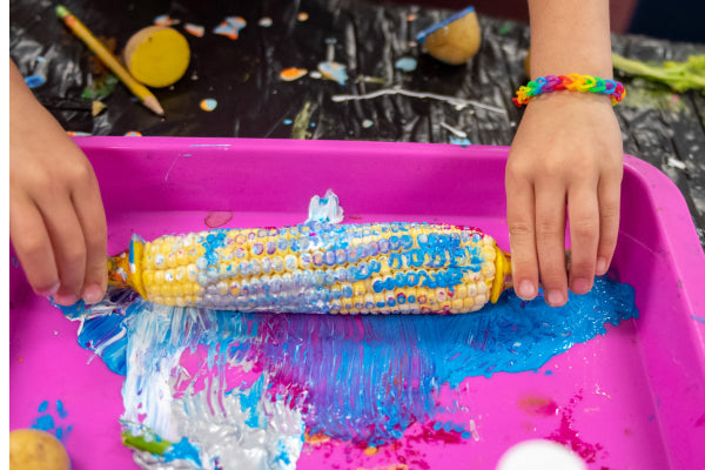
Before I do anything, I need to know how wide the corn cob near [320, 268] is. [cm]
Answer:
approx. 4.2 cm
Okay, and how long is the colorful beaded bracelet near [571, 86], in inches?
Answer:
approx. 2.0 in
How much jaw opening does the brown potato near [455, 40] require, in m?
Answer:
approx. 0.036 m
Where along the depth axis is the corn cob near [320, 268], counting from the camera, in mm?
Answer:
approx. 417 mm
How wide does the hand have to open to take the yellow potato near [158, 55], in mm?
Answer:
approx. 40 mm
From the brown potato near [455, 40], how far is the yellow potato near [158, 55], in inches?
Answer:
approx. 7.4 in
